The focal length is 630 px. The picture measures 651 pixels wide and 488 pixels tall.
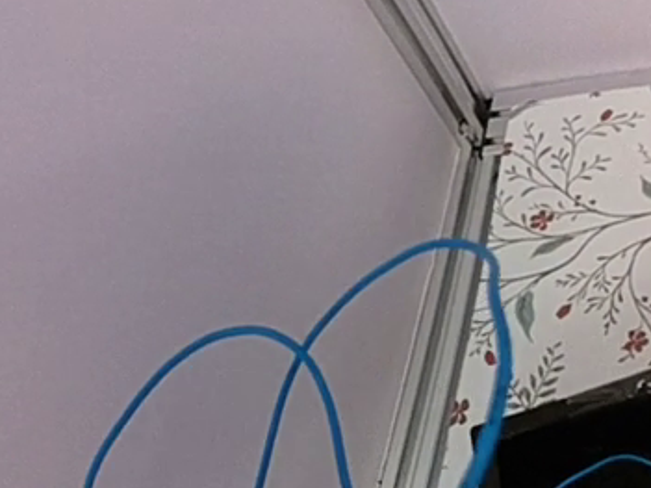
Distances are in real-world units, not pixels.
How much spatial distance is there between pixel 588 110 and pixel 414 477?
274mm

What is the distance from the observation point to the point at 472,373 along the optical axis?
13.79 inches

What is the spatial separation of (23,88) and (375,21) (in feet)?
0.895

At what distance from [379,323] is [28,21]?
0.274 m

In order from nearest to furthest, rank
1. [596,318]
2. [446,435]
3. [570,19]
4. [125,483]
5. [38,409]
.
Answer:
[38,409] < [125,483] < [596,318] < [446,435] < [570,19]

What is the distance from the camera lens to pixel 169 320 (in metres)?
0.279

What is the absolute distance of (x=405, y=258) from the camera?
43.1 centimetres

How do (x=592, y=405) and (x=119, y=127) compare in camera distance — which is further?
(x=119, y=127)

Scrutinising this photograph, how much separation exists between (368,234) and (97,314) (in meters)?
0.200

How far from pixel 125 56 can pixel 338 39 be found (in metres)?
0.168

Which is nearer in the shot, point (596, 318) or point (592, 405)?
point (592, 405)

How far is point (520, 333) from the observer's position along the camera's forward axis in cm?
34.8

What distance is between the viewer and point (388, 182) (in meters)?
0.426

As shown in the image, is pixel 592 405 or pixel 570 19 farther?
pixel 570 19

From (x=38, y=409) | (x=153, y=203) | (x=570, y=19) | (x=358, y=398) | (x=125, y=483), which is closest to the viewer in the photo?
(x=38, y=409)

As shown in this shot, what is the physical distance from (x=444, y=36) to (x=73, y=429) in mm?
375

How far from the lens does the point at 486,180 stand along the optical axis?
44.9cm

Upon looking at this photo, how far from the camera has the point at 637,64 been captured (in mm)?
420

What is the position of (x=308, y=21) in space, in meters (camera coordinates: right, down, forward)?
(-0.012, -0.136, 0.372)

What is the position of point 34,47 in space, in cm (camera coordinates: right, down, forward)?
(-11.8, -8.0, 23.1)

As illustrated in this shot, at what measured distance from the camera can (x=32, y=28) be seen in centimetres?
23.0

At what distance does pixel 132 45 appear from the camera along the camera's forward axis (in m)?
0.270

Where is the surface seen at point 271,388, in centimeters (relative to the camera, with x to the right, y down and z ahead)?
(-2.9, 7.5, 32.5)
